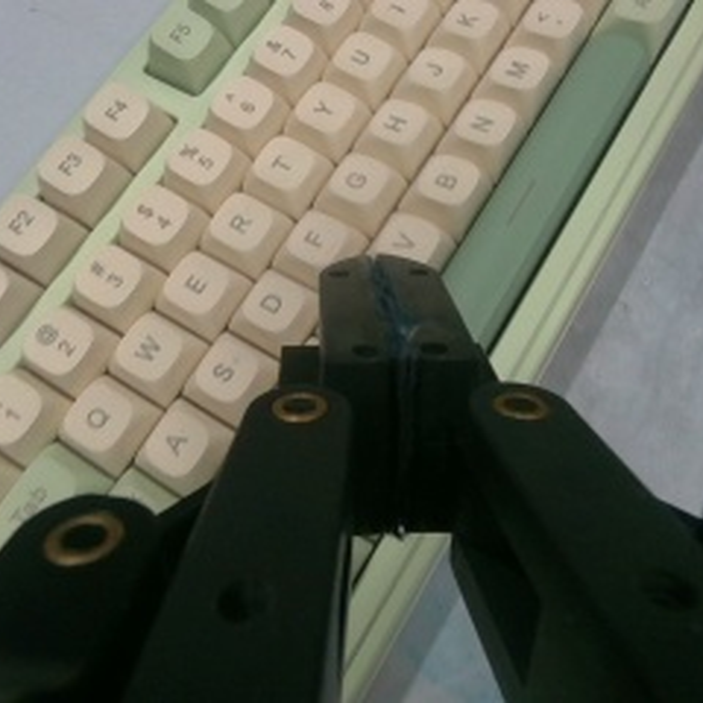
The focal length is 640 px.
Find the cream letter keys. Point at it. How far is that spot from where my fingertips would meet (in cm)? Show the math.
Where the fingertips would meet: pixel (368, 324), depth ~ 10.8 cm
Cream letter keys: pixel (203, 294), depth ~ 14.9 cm
Ahead = object depth - fingertip depth = 14.9 - 10.8 = 4.1 cm
Right of the fingertips ~ -3.7 cm
Down from the fingertips ~ -0.9 cm
Straight-line distance = sqrt(ahead**2 + right**2 + down**2) = sqrt(4.1**2 + (-3.7)**2 + (-0.9)**2) = 5.6 cm
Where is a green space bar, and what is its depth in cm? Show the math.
Pixel: (537, 188)
Edge pixels: (516, 158), (579, 194)
Span in pixels = sqrt((579 - 516)**2 + (194 - 158)**2) = 73 px
Real span ~ 1.8 cm
Depth = focal length * real span / span in pixels = 640 * 1.8 / 73 = 15.8 cm
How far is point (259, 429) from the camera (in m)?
0.074
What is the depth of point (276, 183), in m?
0.157
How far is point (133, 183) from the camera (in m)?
0.166
